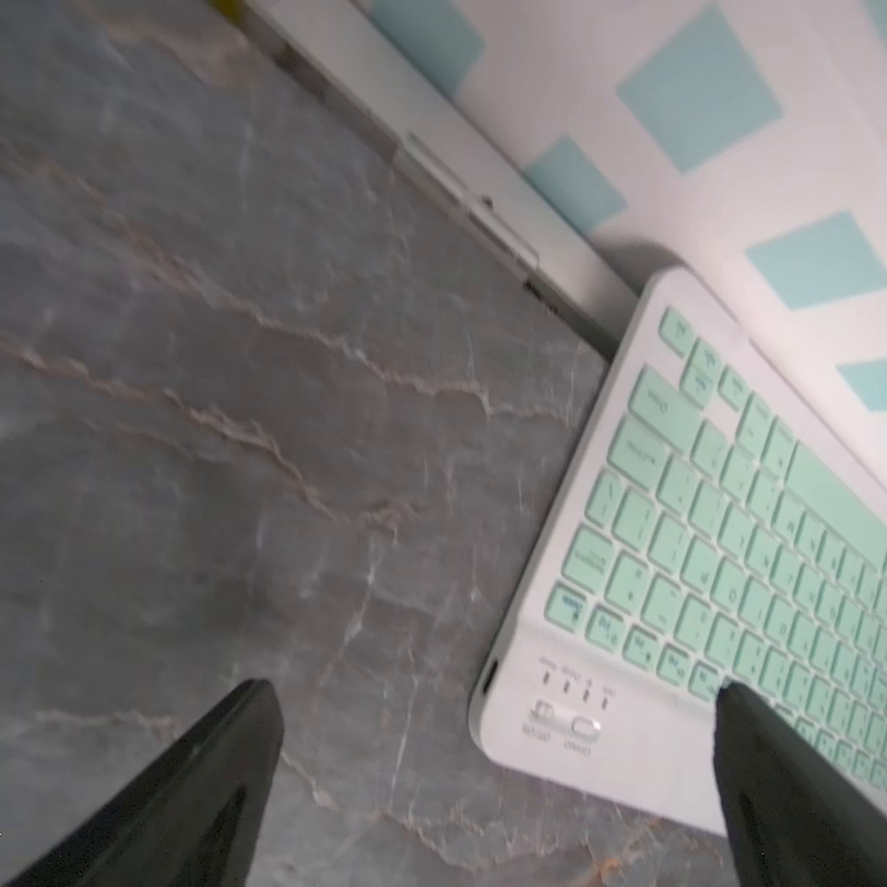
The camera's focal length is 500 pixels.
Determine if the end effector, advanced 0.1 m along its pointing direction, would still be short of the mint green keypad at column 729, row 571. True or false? false
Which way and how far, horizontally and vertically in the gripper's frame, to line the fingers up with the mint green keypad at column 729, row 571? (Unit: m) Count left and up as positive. -0.088, -0.038
